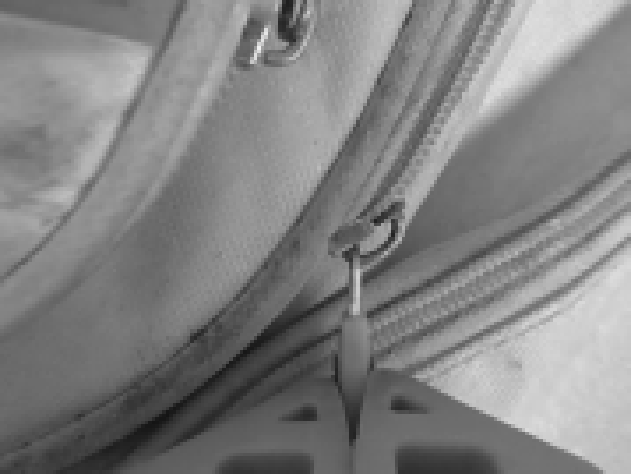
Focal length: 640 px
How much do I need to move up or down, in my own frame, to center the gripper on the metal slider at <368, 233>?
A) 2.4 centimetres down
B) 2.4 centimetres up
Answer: B)
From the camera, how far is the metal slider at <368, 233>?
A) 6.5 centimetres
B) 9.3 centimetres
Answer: B)
